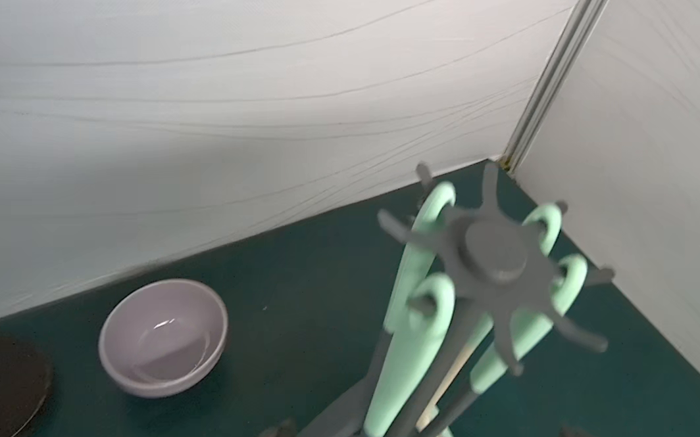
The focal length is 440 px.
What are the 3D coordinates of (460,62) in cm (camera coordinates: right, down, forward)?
(16.6, -21.6, 62.9)

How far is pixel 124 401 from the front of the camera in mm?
508

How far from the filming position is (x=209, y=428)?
497 mm

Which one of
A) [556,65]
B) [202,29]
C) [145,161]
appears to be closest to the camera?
[202,29]

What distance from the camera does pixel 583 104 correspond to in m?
0.717

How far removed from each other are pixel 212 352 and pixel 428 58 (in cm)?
42.7

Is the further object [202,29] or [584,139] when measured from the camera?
[584,139]

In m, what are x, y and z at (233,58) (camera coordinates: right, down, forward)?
(-0.113, -0.152, 0.473)

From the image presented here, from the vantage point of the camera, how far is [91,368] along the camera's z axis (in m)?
0.526

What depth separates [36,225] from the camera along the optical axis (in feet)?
1.665

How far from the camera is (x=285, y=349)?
0.561 metres

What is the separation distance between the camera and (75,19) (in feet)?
1.278

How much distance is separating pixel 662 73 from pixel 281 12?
0.550 meters

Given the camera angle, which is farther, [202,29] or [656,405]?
[656,405]

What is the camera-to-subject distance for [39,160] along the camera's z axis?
1.512 ft

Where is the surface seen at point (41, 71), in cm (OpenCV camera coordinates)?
(-24.5, -11.3, 40.7)

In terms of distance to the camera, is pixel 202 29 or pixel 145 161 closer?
pixel 202 29

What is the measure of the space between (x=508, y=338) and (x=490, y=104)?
0.650 metres

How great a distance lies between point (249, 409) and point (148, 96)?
1.049ft

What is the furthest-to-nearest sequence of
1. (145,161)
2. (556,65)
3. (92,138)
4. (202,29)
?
(556,65), (145,161), (92,138), (202,29)

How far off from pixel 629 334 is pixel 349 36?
58.6cm

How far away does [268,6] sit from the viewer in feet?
1.470

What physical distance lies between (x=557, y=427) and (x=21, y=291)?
2.096 feet
